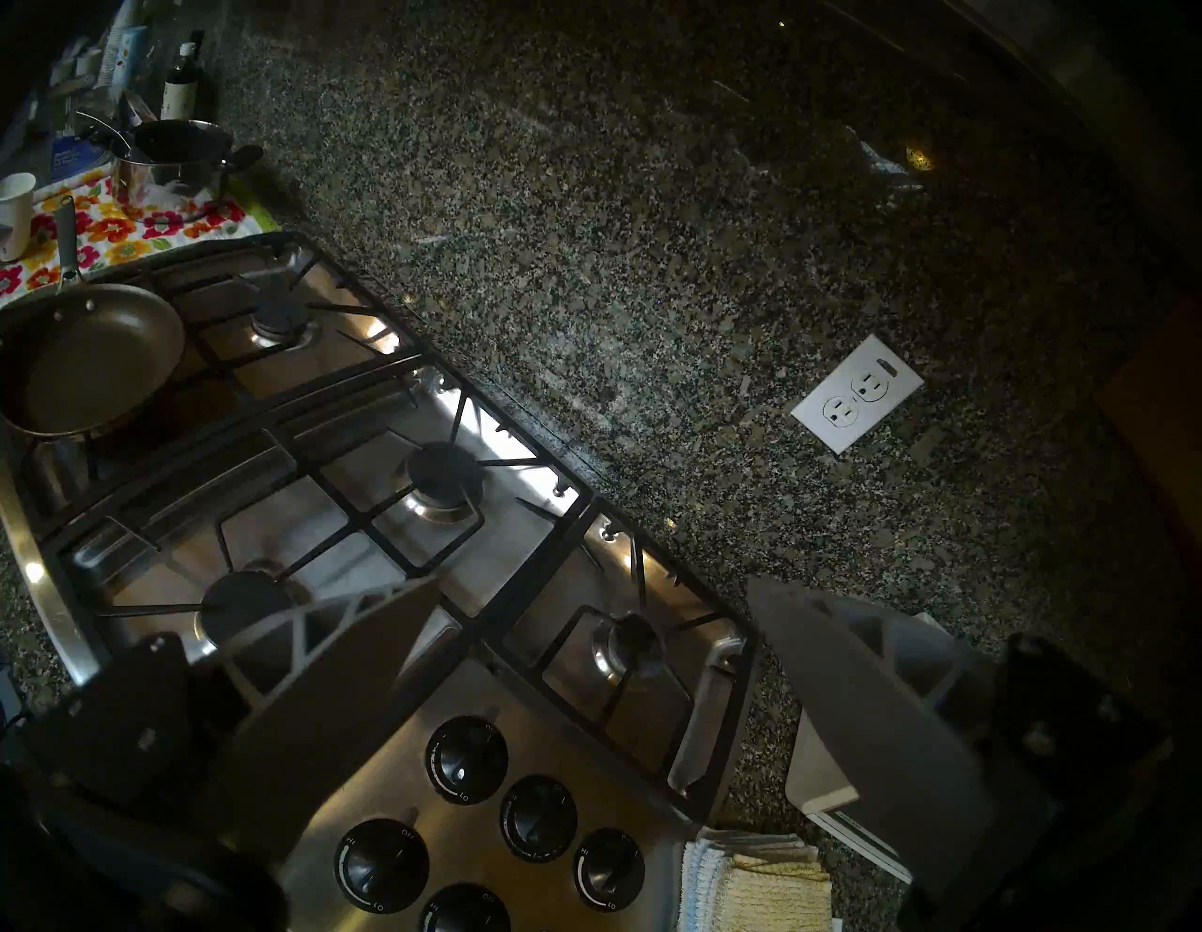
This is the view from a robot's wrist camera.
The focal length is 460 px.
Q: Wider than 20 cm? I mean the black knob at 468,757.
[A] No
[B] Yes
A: [A] No
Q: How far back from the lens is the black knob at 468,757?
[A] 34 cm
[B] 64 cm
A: [A] 34 cm
